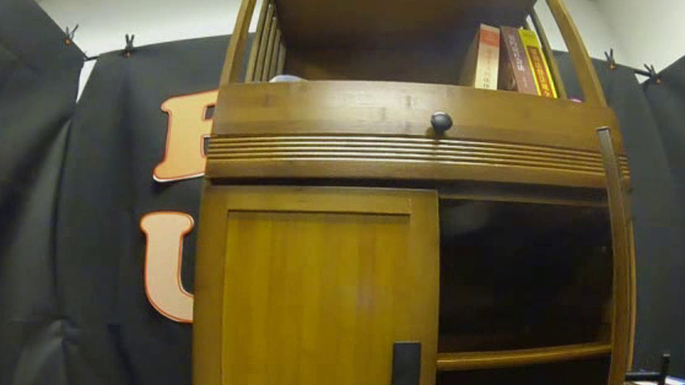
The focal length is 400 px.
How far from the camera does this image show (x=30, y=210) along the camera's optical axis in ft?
2.57

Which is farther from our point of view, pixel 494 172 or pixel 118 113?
pixel 118 113

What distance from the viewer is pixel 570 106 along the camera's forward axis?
1.606 ft

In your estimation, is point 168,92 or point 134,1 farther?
point 134,1

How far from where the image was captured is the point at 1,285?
623mm

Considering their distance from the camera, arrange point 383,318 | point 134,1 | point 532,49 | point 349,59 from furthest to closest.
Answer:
point 134,1 > point 349,59 > point 532,49 > point 383,318

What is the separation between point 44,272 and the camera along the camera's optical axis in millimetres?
781

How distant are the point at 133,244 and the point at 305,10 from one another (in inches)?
32.15

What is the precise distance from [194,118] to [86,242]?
504 millimetres

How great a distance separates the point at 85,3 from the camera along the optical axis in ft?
5.99

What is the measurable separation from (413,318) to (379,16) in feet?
2.45

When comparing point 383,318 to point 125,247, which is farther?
point 125,247

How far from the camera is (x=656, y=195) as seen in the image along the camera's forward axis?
36.26 inches

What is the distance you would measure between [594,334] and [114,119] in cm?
133.1

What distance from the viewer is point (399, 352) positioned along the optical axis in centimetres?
37.4

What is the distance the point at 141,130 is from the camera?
3.479 ft

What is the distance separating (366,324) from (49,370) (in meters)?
0.86

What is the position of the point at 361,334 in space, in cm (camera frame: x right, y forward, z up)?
(2.1, 39.6, -17.2)

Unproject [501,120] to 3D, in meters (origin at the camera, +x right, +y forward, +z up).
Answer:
(0.206, 0.479, 0.111)

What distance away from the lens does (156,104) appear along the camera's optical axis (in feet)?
3.57

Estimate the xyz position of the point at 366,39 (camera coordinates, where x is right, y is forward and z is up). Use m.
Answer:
(0.059, 0.900, 0.429)

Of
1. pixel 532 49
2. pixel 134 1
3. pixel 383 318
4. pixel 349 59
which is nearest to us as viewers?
pixel 383 318

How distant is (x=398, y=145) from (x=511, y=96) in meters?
0.19
